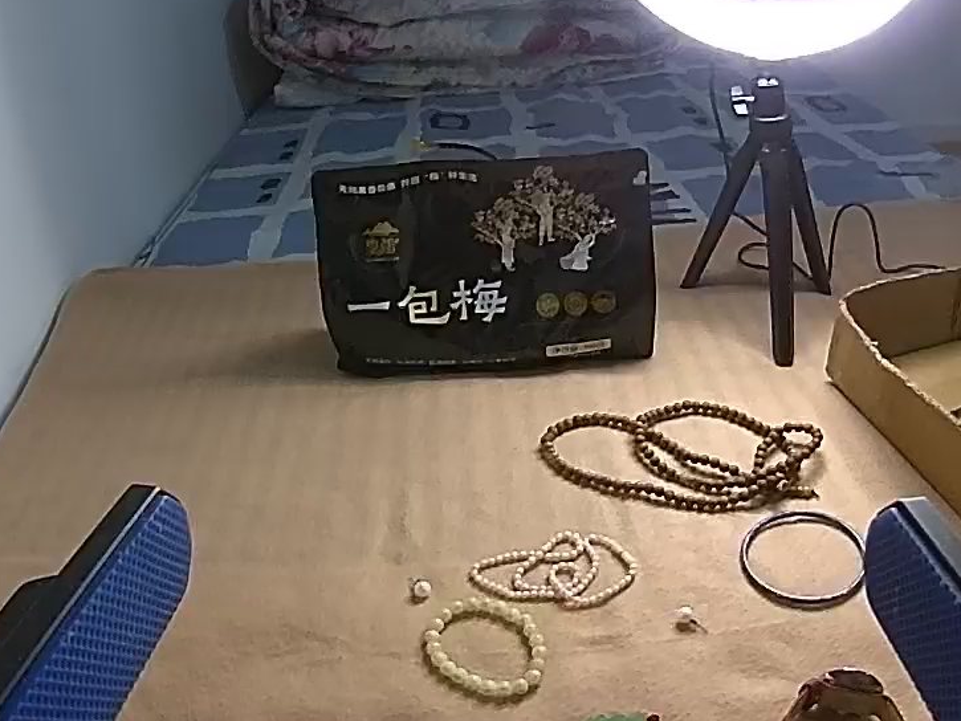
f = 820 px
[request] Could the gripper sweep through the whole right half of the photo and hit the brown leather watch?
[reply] yes
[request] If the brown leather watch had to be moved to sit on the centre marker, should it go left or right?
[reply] left
